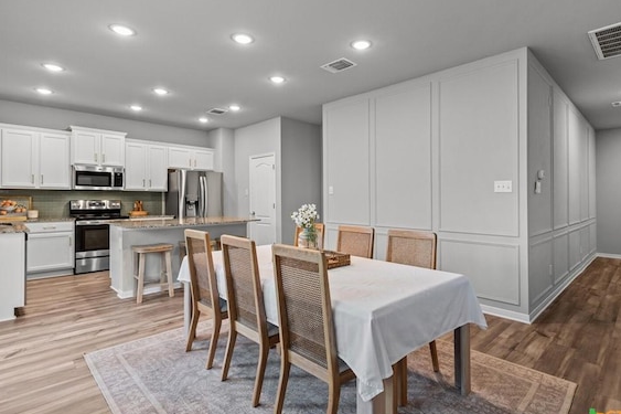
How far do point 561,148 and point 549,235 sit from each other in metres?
1.34

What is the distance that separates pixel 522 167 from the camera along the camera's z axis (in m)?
3.22

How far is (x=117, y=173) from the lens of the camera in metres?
6.05

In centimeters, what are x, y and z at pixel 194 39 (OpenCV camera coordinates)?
(-104, -151, 318)

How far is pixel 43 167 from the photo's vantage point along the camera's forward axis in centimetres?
542

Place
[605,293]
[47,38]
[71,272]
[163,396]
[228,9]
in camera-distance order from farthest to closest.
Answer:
[71,272] → [605,293] → [47,38] → [228,9] → [163,396]

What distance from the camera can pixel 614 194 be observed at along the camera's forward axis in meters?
6.58

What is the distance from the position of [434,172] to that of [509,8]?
176 cm

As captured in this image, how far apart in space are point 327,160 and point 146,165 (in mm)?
3436

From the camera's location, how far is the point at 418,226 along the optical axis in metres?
4.08

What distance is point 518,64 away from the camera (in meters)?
3.23

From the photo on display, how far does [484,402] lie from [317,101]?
13.9 feet

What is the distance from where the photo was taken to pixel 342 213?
5.00m

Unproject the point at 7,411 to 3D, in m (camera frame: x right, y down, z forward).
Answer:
(-1.73, 1.17, 2.08)

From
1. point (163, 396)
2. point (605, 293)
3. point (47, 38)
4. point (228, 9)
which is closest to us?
point (163, 396)

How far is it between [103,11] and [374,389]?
10.5 ft

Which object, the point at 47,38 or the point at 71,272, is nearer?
the point at 47,38

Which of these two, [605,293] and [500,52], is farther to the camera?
[605,293]

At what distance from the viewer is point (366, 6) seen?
258 centimetres

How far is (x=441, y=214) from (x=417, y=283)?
216 cm

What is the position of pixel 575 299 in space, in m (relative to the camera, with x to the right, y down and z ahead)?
(3.14, 1.10, 3.97)

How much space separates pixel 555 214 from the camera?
4029 mm

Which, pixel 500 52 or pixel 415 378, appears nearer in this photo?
pixel 415 378
